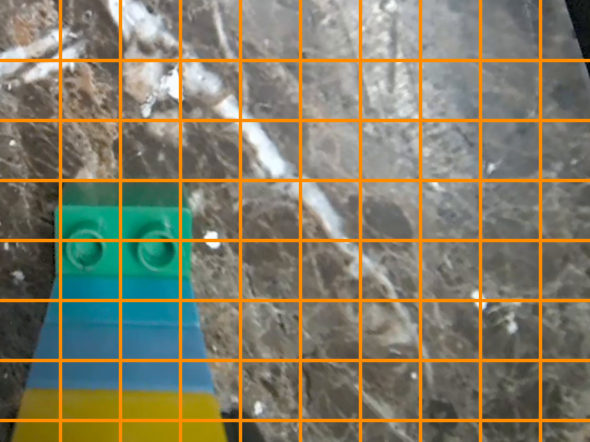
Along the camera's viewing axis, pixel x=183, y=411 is four inches out.
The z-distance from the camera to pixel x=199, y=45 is five inches.
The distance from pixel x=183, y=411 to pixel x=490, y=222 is four inches.
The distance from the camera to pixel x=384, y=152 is six inches.
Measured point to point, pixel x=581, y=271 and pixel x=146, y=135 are five inches apart.
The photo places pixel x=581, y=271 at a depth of seven inches.
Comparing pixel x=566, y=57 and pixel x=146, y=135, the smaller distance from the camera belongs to pixel x=146, y=135.
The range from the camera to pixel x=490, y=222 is seven inches.
